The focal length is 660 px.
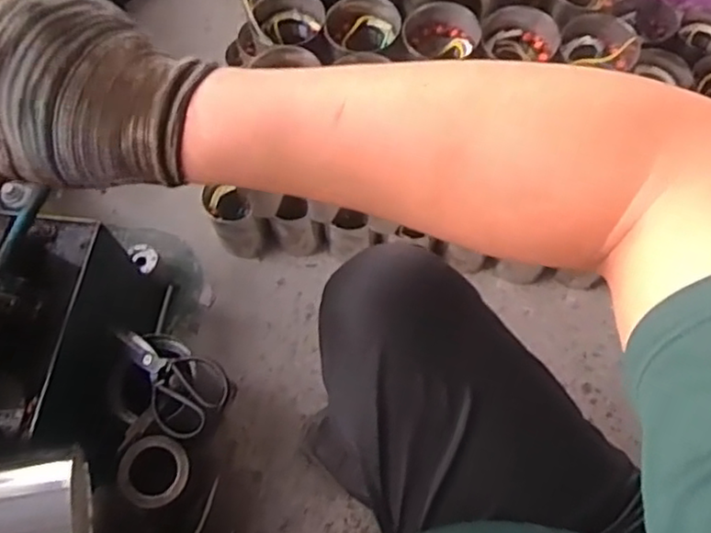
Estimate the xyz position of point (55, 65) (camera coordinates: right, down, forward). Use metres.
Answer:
(-0.145, -0.097, 0.318)

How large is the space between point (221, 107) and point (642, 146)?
19.7cm

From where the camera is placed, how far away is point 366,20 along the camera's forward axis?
82.5cm

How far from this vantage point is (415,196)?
31.9 centimetres

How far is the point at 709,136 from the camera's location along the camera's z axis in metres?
0.283

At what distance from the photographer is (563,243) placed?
316 mm

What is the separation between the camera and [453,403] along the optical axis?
0.505 m

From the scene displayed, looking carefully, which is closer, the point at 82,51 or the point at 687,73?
the point at 82,51

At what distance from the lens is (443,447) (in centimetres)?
51.4

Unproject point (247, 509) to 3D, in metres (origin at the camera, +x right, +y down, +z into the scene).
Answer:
(-0.154, 0.346, 0.935)

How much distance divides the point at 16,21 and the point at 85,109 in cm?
5.3

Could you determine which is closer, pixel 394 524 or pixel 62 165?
pixel 62 165

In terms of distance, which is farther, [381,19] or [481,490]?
[381,19]

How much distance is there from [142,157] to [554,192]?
0.657ft

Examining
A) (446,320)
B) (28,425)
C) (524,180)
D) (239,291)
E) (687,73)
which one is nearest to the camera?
(524,180)

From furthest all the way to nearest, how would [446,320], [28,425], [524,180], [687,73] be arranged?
[687,73], [28,425], [446,320], [524,180]

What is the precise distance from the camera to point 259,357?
102.3 cm

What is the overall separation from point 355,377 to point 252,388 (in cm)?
50.4

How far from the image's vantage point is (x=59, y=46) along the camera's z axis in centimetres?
32.1

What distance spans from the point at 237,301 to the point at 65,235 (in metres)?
0.297

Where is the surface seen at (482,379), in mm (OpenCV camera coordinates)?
(98, 87, 504)

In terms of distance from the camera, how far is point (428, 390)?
1.661 ft

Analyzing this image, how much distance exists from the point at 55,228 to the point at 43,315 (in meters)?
0.149
